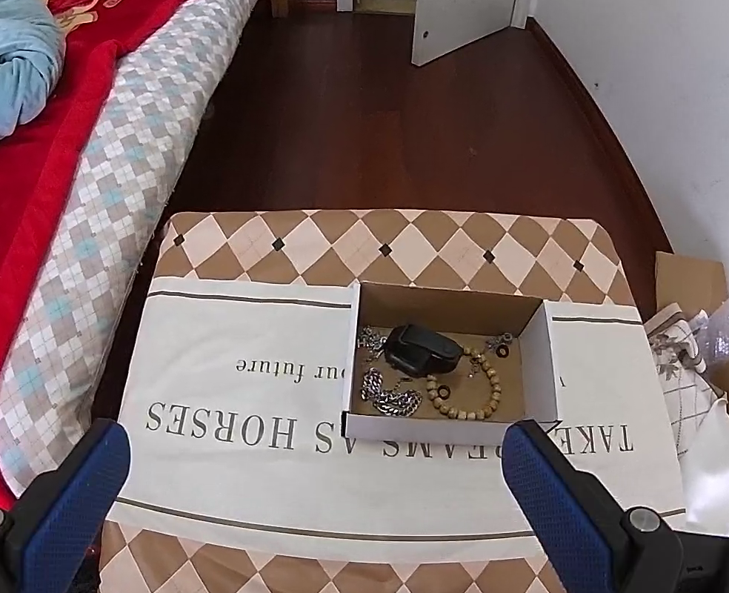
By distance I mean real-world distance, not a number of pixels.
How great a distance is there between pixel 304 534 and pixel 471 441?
0.165m

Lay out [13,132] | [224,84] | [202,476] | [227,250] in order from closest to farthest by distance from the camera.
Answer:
1. [202,476]
2. [227,250]
3. [13,132]
4. [224,84]

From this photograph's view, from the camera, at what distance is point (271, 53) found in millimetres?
1617

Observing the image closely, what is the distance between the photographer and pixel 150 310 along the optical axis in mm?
451

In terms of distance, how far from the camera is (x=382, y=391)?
1.366ft

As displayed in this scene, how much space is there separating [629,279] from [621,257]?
0.075m

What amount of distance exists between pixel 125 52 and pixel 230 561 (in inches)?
33.42

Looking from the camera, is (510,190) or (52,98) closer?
(52,98)

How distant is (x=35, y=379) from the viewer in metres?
0.375

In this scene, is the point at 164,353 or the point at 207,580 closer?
the point at 207,580

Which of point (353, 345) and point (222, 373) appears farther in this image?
point (222, 373)

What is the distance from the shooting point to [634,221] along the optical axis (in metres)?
1.213

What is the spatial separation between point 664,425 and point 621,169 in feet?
3.754

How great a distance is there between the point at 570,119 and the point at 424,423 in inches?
60.72

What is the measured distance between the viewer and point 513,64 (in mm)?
1669

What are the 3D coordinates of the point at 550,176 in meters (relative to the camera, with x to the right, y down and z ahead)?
(0.577, -0.363, 1.283)

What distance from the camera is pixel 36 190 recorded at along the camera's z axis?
47.1 centimetres

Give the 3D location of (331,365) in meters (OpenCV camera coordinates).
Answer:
(-0.031, 0.066, 0.430)

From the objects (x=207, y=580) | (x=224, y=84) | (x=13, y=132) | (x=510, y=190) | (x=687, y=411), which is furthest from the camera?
(x=224, y=84)

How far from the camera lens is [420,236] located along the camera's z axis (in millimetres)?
523

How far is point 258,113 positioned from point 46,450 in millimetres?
1270

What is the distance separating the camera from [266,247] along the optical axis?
50.2 cm

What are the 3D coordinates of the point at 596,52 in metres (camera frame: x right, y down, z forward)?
(0.884, -0.882, 1.350)
